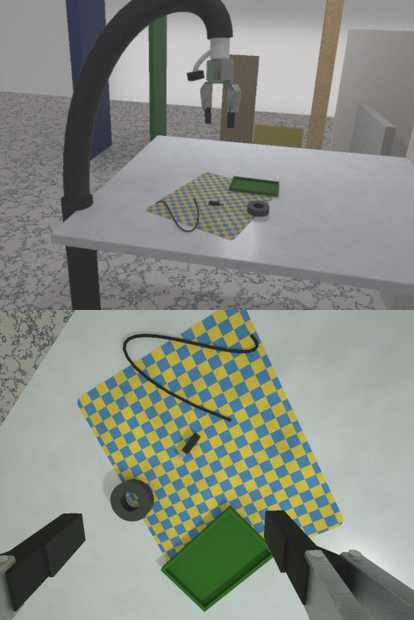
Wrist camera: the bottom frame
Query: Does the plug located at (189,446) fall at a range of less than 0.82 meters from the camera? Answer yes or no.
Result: yes
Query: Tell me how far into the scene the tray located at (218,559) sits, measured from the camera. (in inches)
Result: 16 inches
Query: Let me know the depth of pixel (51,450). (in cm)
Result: 40 centimeters
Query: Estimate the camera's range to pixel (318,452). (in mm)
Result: 353 millimeters
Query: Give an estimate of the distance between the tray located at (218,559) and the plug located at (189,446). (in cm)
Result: 19 centimeters
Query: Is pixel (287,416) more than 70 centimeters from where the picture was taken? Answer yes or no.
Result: no
